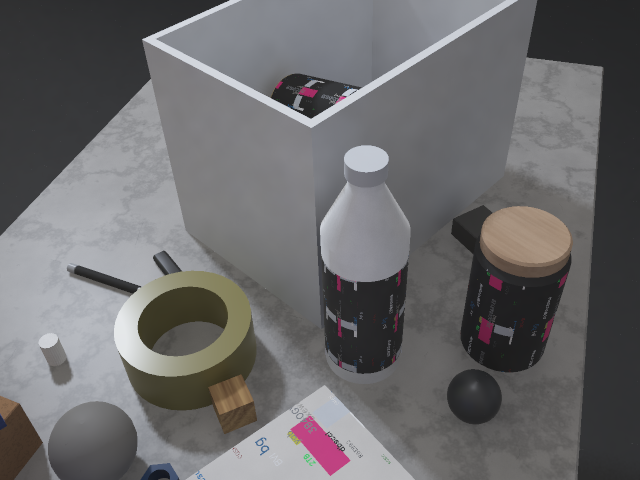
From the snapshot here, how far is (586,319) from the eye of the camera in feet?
2.058

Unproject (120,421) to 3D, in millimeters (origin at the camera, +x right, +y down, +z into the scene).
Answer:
(-147, 133, 505)

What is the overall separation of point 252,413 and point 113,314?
185 millimetres

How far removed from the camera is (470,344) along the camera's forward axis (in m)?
0.585

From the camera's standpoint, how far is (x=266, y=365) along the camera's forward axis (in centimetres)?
60.1

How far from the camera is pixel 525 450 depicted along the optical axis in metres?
0.534

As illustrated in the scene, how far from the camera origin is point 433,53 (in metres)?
0.549

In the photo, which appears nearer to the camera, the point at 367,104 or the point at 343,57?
the point at 367,104

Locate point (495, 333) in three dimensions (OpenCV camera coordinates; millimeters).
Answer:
(141, 75, 552)

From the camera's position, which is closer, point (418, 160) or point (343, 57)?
point (418, 160)

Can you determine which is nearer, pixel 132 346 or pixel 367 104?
pixel 367 104

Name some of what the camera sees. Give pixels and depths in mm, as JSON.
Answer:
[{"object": "jar", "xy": [515, 287], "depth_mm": 510}, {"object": "pen", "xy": [102, 278], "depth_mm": 673}]

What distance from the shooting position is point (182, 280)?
613 mm

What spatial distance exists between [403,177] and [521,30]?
0.185m

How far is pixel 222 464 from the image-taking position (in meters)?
0.507

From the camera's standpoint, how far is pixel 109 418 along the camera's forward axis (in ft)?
1.642

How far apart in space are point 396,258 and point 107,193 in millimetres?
421

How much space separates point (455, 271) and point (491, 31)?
0.227 meters
